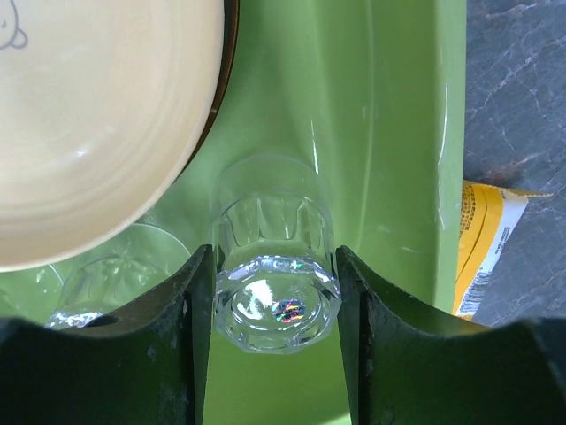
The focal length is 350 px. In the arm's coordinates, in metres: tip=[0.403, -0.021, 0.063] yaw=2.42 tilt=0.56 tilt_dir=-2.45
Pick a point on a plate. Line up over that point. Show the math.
Plate: pixel (109, 86)
Where the gripper would land: (276, 255)
Gap right in the image ~ -0.066 m
Gap up in the image ~ 0.070 m
Image right, in the arm's axes = (cos(yaw), sin(yaw)) = (cos(2.42), sin(2.42)) = (-0.751, 0.661)
Image up, in the arm's axes = (-sin(yaw), cos(yaw)) = (-0.661, -0.751)
Move = gap right * image right + gap up * image up = -0.066 * (-0.751, 0.661) + 0.070 * (-0.661, -0.751) = (0.003, -0.096) m
New position = tip + move = (0.403, -0.021) + (0.003, -0.096) = (0.406, -0.117) m
Length of the move = sqrt(0.003**2 + (-0.096)**2) = 0.096 m
Lined up to begin with (within 0.02 m)? 0.096 >= 0.02, so no
